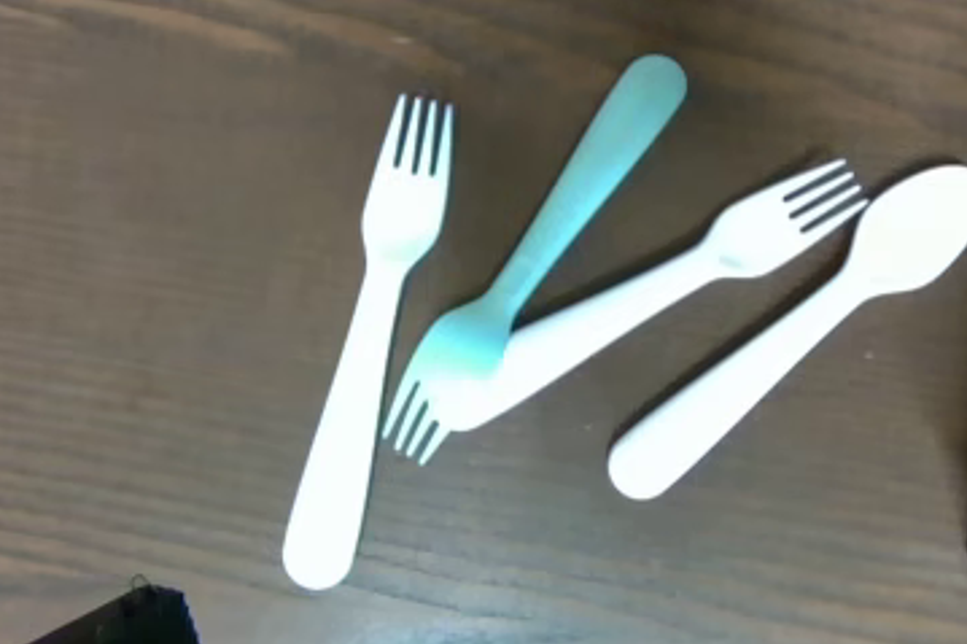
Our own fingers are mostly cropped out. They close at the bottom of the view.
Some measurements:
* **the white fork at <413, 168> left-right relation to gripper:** left
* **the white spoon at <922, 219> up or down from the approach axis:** down
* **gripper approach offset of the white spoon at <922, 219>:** 22 centimeters
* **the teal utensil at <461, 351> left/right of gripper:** left
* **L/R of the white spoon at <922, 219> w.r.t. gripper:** right
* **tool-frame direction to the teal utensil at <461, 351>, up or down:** down
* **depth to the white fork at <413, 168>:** 30 centimeters
